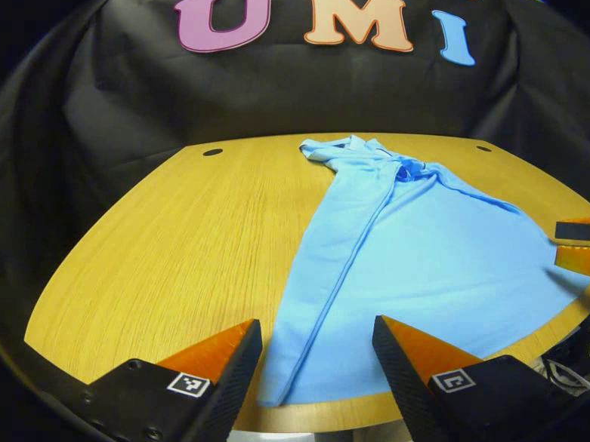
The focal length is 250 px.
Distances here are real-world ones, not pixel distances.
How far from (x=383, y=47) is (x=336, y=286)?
741 millimetres

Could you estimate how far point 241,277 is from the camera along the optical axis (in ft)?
0.673

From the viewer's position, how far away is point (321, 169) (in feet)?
1.361

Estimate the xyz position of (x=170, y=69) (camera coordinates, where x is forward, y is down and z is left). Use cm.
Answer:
(52.1, -51.8, 39.1)

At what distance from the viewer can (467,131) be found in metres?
0.649

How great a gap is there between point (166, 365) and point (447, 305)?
0.651 feet

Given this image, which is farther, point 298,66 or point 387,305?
point 298,66

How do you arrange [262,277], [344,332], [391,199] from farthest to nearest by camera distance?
[391,199] > [262,277] > [344,332]

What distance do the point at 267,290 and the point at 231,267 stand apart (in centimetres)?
4.7

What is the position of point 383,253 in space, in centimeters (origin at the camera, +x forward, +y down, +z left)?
(21.9, 3.6, -8.5)

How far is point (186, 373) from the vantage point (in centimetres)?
7.5

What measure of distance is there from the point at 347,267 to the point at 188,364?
0.158 m

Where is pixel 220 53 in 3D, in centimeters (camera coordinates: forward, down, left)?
(51.1, -54.4, 22.8)

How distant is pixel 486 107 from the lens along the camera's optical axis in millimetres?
556

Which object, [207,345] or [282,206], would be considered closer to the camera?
[207,345]

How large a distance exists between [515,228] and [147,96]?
3.132ft

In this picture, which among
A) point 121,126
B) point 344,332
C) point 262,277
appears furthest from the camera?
point 121,126

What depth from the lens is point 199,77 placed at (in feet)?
1.818

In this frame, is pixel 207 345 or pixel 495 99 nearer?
pixel 207 345

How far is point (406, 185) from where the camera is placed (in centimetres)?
33.4

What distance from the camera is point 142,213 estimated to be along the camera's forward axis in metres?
0.324

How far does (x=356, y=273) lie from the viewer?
20.1 cm

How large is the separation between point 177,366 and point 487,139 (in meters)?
1.011
